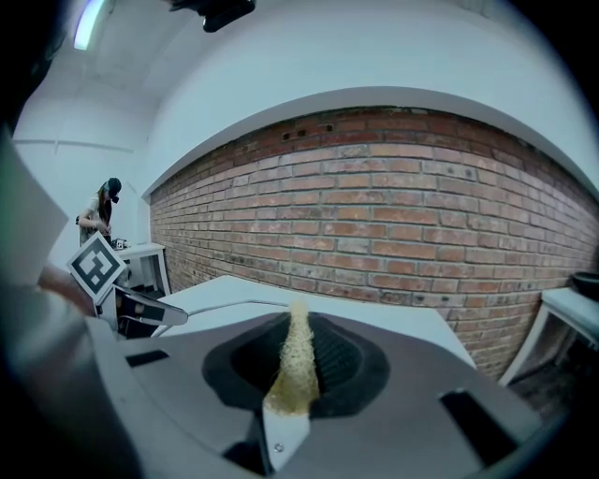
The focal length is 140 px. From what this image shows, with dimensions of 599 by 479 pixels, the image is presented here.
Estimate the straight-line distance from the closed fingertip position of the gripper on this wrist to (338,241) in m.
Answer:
0.425

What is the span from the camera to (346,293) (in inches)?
20.00

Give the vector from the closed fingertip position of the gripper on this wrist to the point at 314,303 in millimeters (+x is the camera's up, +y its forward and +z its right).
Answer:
(-130, 291, 44)

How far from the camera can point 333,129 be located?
1.516ft

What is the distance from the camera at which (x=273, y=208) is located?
1.947 feet

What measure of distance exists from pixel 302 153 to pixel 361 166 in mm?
239

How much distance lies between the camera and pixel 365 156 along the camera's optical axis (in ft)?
1.427

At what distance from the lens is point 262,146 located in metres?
0.588

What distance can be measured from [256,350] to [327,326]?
0.046 metres

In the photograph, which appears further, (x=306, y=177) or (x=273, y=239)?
(x=273, y=239)

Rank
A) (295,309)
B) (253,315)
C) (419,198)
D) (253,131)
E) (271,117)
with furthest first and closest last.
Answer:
(253,131), (271,117), (419,198), (253,315), (295,309)

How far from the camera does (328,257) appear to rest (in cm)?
52.2

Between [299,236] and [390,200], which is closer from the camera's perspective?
[390,200]

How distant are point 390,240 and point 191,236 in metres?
1.200

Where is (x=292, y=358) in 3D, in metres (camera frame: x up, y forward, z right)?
(-0.085, 0.086, -0.007)

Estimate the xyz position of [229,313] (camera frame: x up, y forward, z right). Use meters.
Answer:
(-0.191, 0.328, -0.191)

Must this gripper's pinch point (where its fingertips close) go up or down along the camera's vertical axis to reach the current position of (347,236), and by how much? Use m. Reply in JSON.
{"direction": "up", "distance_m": 0.074}

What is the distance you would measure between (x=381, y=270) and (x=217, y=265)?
0.858 m

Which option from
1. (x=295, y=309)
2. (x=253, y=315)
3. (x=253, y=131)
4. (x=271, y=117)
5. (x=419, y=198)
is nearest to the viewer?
(x=295, y=309)

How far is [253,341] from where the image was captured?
0.065 metres

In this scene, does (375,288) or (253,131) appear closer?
(375,288)

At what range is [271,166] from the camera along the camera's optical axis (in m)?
0.579

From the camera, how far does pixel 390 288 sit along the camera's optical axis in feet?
1.459

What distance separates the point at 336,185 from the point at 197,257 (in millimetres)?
1010

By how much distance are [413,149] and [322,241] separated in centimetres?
48.0

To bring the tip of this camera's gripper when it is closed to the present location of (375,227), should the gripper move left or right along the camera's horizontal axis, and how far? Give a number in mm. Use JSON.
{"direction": "right", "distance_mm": 261}

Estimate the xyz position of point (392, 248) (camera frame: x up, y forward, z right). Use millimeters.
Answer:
(-22, 434, 310)
